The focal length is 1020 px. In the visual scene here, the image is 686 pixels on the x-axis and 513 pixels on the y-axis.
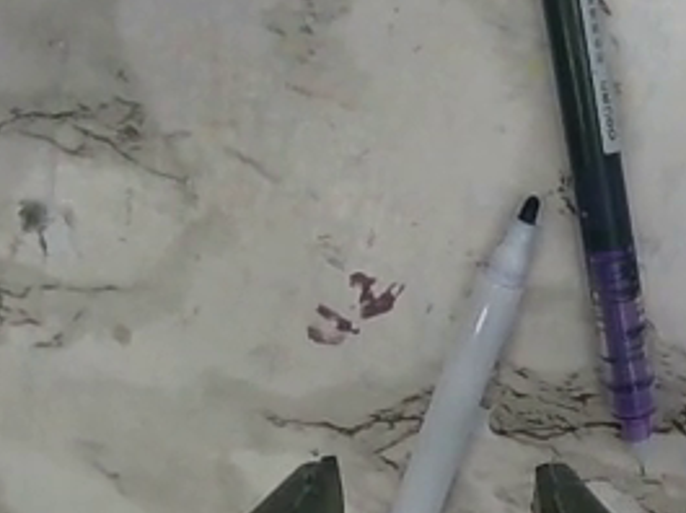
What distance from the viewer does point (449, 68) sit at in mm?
190

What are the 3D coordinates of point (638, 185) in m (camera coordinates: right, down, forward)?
(0.055, -0.013, 0.188)

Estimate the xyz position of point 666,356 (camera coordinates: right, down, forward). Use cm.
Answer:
(6.4, 1.9, 19.4)

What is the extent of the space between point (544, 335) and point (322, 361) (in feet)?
0.15

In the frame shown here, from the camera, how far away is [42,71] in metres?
0.21

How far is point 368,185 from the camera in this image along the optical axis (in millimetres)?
199

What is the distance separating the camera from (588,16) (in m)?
0.17

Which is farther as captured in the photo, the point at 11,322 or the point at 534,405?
the point at 11,322

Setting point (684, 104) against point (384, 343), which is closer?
point (684, 104)

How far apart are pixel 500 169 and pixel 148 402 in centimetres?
9.1

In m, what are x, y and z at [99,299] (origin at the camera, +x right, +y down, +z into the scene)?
(-0.050, 0.009, 0.218)

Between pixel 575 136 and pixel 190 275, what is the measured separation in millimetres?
83

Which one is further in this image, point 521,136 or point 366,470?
point 366,470

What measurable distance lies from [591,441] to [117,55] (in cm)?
12.0

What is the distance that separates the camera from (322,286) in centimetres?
20.7

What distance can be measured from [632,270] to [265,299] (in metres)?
0.07

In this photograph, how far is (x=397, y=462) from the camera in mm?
213

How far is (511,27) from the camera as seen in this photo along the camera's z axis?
0.609 ft

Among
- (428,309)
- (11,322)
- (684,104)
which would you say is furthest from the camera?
(11,322)

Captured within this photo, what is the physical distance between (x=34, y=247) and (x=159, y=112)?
4.0 cm

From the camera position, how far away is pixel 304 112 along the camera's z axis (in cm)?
19.8

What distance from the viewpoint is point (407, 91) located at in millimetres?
193

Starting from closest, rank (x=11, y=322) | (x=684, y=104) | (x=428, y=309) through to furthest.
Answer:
1. (x=684, y=104)
2. (x=428, y=309)
3. (x=11, y=322)
